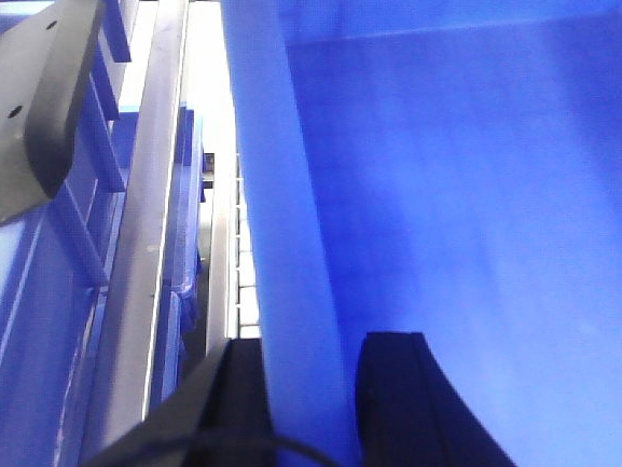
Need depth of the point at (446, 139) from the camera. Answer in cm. It's roughly 29.3 centimetres from the lens.
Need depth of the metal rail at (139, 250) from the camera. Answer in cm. It's roughly 41.1 centimetres from the lens.
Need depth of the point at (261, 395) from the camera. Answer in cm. It's roughly 9.6 centimetres from the lens.
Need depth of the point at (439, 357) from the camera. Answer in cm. It's roughly 23.9 centimetres from the lens.
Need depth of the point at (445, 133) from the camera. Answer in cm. It's roughly 29.5 centimetres from the lens.
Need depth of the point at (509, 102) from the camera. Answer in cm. It's roughly 30.5 centimetres from the lens.
